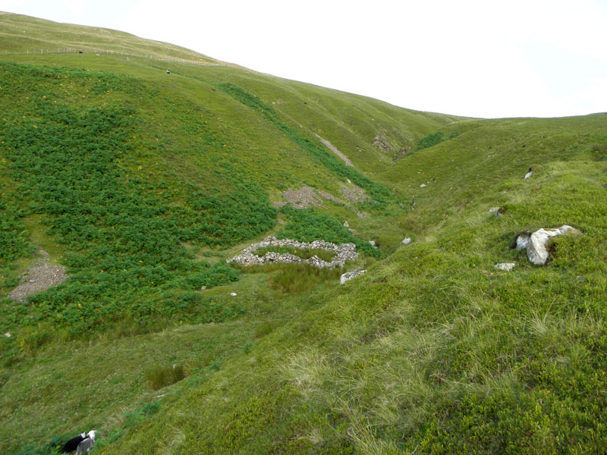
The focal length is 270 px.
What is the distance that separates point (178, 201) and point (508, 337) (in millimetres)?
24803

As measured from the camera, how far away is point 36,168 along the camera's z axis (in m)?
21.7

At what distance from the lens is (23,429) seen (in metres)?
9.27

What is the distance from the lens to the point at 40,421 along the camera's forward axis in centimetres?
961

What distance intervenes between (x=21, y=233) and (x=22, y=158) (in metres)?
8.67

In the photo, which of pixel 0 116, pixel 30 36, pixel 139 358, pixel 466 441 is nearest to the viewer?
pixel 466 441

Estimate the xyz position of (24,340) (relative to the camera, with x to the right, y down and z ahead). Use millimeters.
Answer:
(-12908, 5251, 12688)

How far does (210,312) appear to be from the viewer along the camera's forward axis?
15930 mm

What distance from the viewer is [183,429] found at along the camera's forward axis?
6.47 metres

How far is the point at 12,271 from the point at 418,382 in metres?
21.4

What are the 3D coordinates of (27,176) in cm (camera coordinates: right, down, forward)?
(-2123, -394, 2109)

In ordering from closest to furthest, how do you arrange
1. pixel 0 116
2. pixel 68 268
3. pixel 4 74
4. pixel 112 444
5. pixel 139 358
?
pixel 112 444 < pixel 139 358 < pixel 68 268 < pixel 0 116 < pixel 4 74

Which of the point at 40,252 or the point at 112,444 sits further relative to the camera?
the point at 40,252

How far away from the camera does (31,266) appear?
53.2 ft

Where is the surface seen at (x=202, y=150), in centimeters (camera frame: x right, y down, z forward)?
(-1169, -889, 3164)

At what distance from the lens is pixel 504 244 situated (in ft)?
30.1

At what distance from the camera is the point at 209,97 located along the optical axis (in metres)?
43.8

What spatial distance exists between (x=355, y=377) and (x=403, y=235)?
22.2m

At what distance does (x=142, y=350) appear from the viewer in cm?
1290

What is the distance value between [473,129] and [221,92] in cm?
5531

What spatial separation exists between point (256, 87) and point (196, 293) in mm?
59145

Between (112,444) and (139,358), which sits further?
(139,358)

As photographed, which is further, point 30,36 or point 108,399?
point 30,36
